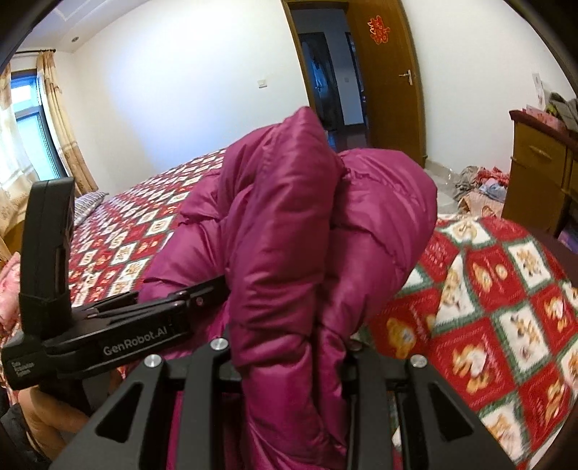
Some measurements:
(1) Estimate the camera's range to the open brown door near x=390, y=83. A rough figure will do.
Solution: 1.5 m
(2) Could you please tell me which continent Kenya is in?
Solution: Kenya is in Africa.
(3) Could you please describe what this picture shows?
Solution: A black gripper holds up a bunched magenta cloth over a bed with a red patterned cover, in a room with white walls and an open brown door.
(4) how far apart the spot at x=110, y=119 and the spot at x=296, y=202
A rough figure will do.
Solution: 2.5 m
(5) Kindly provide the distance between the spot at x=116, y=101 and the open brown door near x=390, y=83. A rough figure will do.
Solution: 2.6 m
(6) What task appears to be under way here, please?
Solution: Handling or folding a cloth
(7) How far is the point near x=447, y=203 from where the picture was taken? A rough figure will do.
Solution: 1.2 m
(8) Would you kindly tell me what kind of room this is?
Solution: A bedroom
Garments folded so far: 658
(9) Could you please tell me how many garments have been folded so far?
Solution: 658 garments
